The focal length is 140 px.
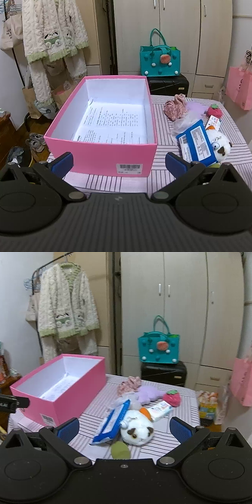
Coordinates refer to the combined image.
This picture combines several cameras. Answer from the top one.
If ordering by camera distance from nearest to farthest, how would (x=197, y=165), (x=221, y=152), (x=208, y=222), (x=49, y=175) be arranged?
(x=208, y=222)
(x=49, y=175)
(x=197, y=165)
(x=221, y=152)

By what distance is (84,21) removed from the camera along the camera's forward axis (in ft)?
3.120

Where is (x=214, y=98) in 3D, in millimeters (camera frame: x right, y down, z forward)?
(892, -258, 1234)

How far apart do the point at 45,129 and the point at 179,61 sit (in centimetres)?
141.9

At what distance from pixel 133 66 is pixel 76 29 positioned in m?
0.561

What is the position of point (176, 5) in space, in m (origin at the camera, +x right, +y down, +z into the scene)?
(0.407, -0.904, 0.761)

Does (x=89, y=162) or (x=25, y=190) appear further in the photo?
(x=89, y=162)

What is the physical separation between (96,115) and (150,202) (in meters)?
0.421

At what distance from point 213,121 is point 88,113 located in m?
0.414

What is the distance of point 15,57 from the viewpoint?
3.172ft

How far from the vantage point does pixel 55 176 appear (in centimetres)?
7.7

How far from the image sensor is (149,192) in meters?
0.269

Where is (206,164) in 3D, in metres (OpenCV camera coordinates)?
(0.167, 0.080, 0.260)

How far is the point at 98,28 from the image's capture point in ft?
3.374

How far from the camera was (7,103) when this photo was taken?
1.024 meters

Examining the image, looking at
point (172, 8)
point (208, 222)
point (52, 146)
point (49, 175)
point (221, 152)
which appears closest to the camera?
point (208, 222)

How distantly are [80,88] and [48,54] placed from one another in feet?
1.927

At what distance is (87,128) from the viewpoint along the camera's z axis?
411 millimetres

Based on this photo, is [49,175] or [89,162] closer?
[49,175]

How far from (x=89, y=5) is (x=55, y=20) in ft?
1.291

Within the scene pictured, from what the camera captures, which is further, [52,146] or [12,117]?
[12,117]

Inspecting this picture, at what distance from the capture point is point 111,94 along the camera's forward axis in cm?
48.1

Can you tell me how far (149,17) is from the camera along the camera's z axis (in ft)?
2.797
